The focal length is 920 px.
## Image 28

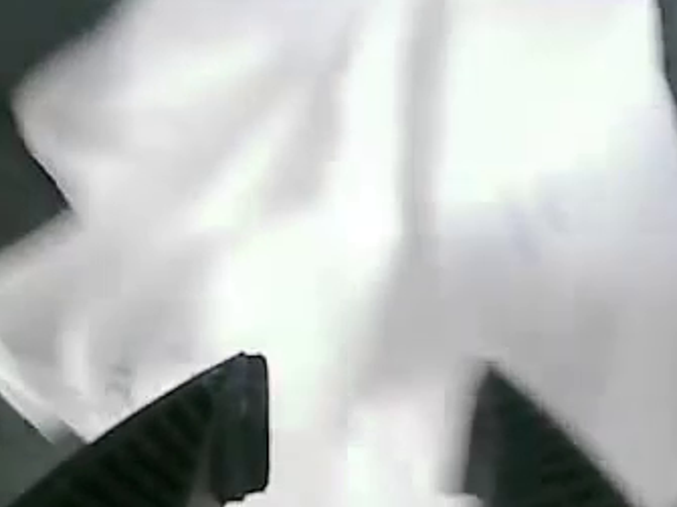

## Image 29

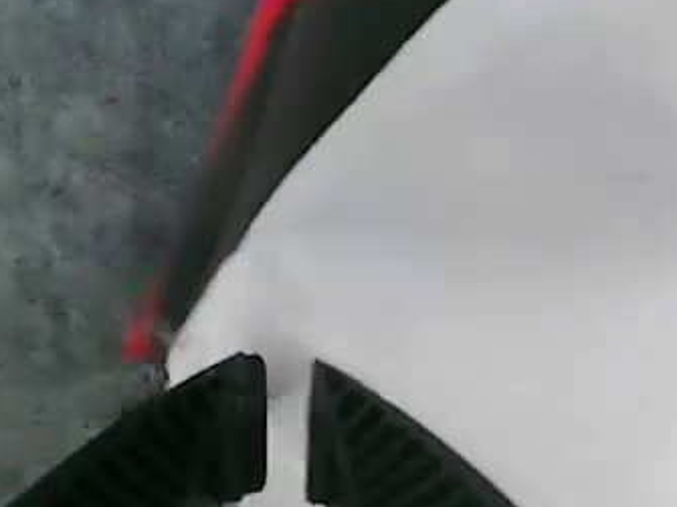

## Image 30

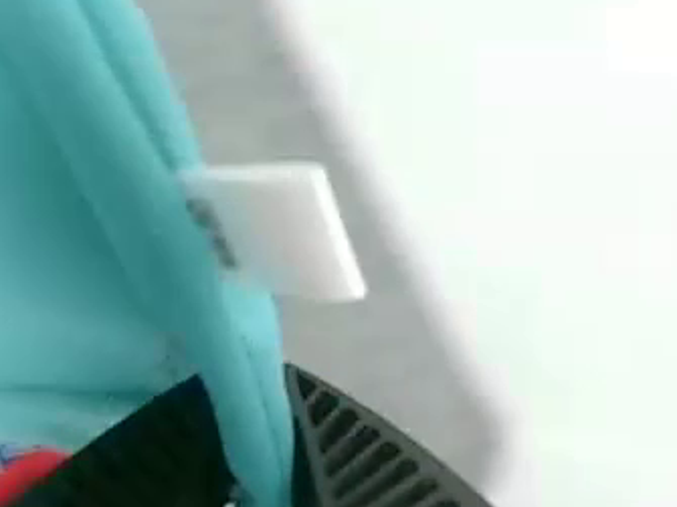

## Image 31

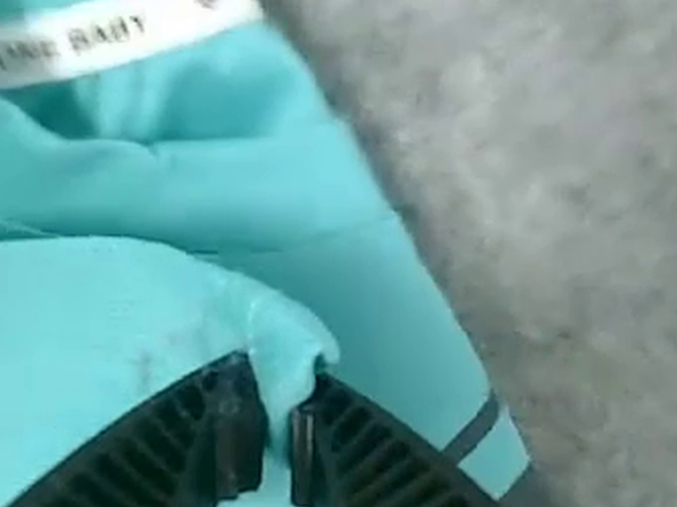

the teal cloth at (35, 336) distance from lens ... 15.3 cm
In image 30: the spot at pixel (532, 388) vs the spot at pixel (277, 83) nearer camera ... the spot at pixel (277, 83)
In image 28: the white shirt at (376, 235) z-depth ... 22.1 cm
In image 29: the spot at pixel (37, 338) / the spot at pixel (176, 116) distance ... 6.2 cm
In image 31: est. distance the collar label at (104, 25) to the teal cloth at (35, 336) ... 5.4 cm
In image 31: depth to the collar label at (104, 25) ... 15.4 cm
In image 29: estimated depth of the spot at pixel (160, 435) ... 11.0 cm
